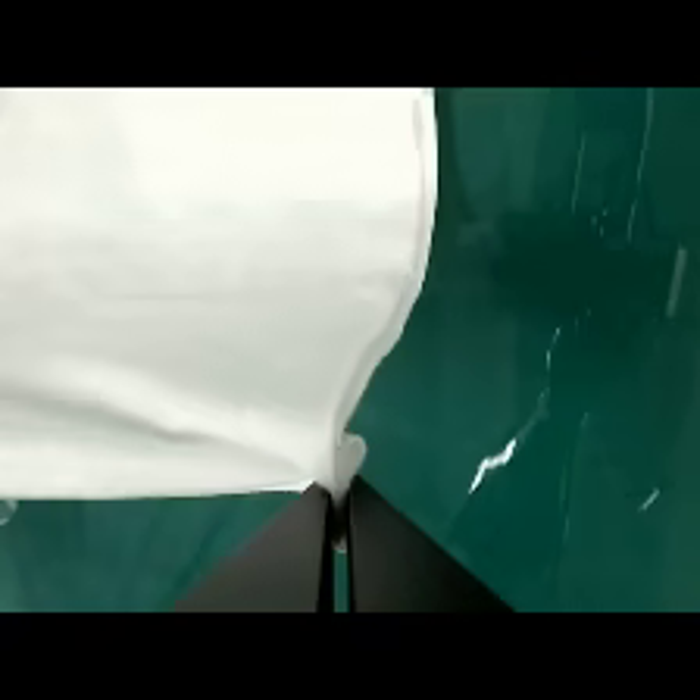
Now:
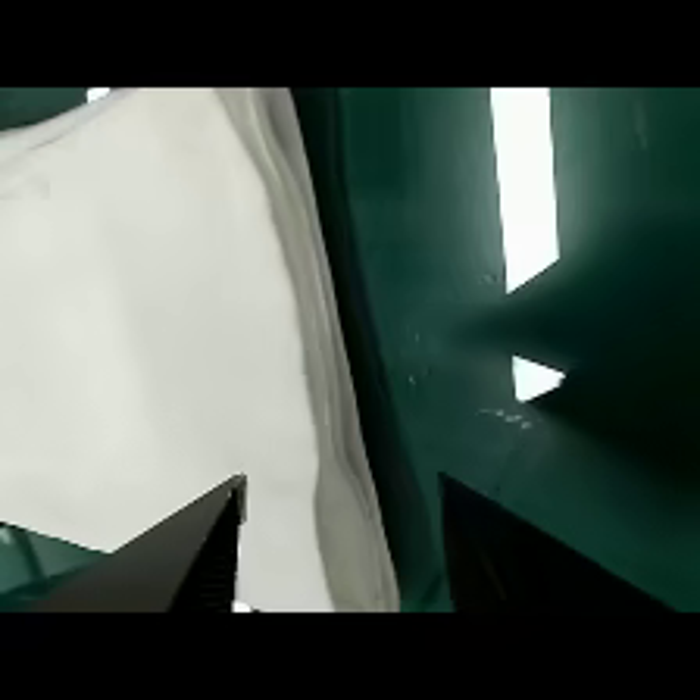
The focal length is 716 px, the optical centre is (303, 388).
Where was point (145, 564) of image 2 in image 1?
on the gripper
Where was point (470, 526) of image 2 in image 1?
on the gripper
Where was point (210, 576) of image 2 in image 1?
on the gripper
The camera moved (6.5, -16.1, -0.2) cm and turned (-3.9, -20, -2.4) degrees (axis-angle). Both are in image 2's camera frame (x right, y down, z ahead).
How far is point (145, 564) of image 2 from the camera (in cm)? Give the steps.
In image 1: it moves with the camera, so can't triangulate
Depth: about 11.8 cm
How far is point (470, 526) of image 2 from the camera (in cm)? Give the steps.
In image 1: it moves with the camera, so can't triangulate
Depth: about 15.8 cm
